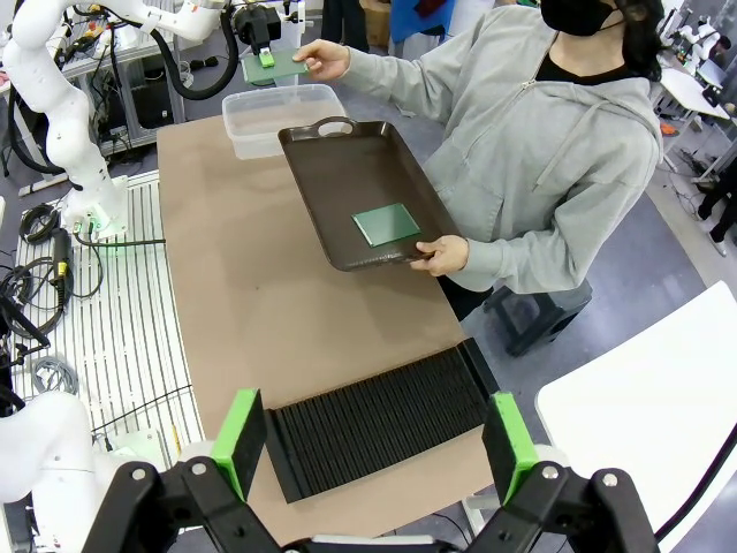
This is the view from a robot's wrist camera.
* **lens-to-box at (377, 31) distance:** 2946 mm
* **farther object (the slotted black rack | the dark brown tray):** the dark brown tray
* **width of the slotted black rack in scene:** 176 mm
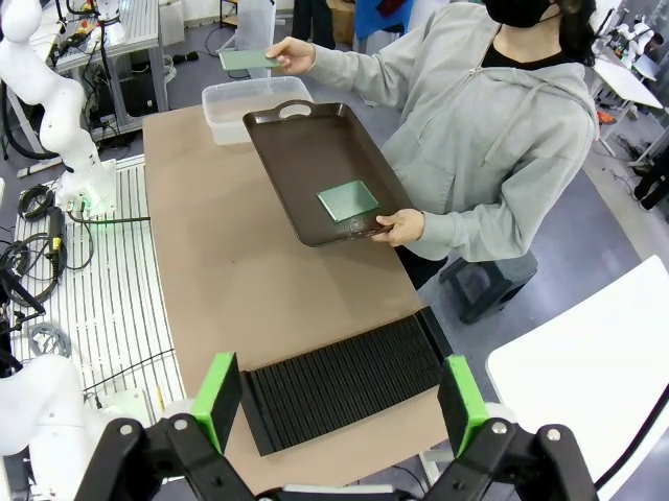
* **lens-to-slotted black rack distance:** 736 mm
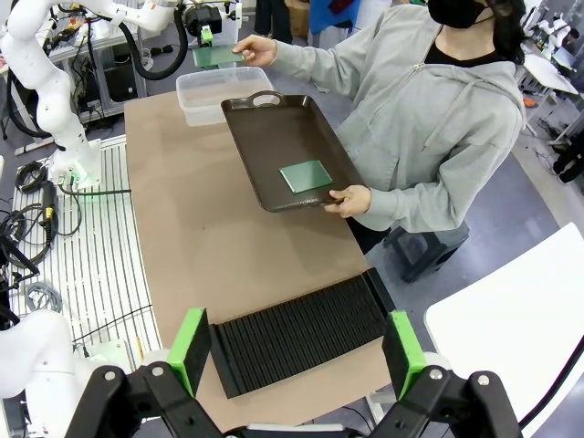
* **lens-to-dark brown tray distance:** 863 mm
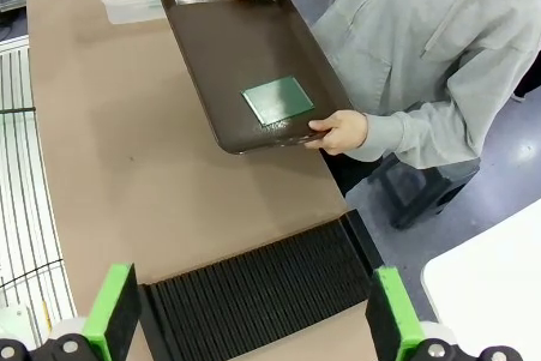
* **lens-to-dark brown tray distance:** 840 mm
